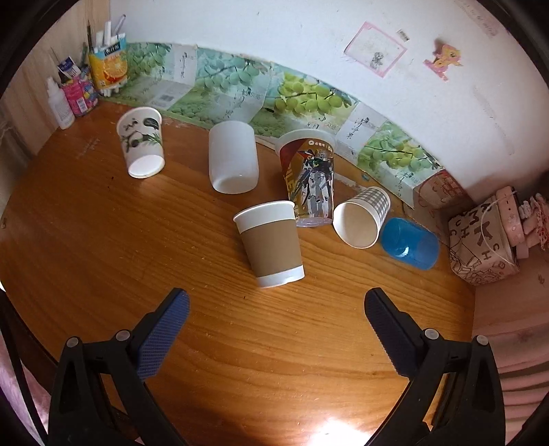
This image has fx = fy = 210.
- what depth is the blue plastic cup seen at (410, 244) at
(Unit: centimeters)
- 28.2 cm
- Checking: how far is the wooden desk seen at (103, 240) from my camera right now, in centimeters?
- 21.1 cm
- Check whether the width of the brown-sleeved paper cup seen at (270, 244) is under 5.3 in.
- yes
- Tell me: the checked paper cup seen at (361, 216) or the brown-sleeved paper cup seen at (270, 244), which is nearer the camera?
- the brown-sleeved paper cup
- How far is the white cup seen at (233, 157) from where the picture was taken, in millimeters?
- 243 mm
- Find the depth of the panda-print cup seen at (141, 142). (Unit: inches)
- 8.4 in
